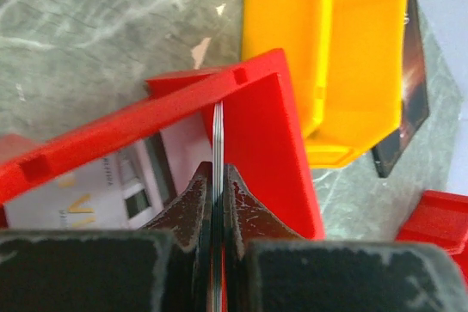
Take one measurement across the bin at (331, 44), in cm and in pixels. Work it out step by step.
Real size ≈ 12.7 cm
Opposite edges: (243, 44), (402, 44)
Size in pixels = 402 − 243 = 159 px
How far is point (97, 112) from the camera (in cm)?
18.8
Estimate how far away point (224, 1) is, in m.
0.24
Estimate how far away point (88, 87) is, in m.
0.18
